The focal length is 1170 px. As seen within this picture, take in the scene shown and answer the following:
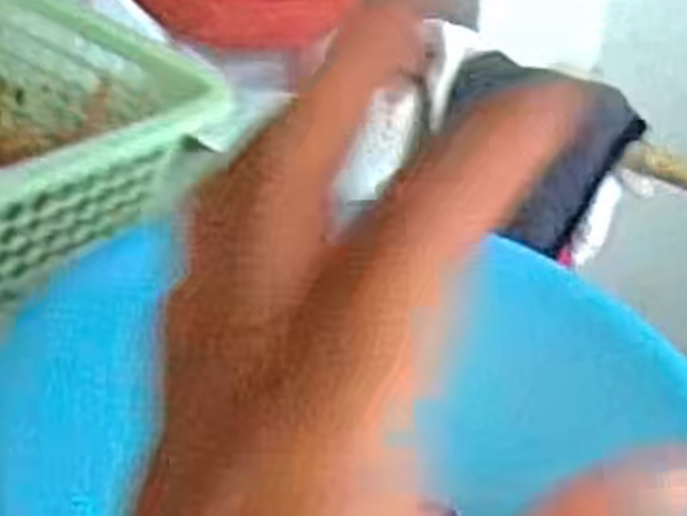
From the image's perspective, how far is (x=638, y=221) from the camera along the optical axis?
2.244 feet

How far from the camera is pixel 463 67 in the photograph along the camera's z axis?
0.69 m

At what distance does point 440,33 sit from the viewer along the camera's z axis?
0.68 meters

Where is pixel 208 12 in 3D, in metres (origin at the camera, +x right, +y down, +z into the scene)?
(-0.073, -0.132, 0.621)

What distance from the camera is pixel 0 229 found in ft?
1.47

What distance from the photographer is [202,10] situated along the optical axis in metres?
0.62

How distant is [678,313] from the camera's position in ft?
2.25

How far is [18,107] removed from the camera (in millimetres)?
586

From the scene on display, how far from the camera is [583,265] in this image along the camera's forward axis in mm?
700

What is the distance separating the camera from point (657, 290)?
69.0cm
